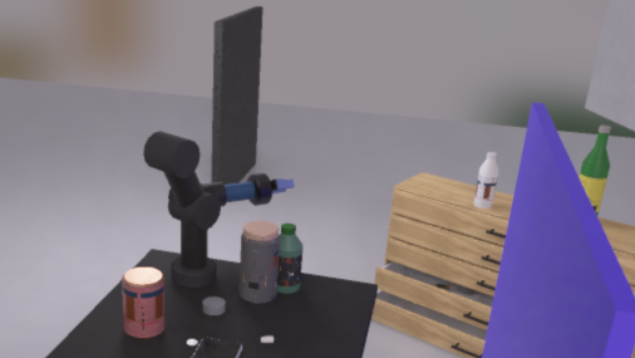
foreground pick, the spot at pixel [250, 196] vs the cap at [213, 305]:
The cap at [213, 305]
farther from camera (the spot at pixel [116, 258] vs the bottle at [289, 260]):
The spot at pixel [116, 258]
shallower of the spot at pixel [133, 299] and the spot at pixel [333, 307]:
The spot at pixel [133, 299]
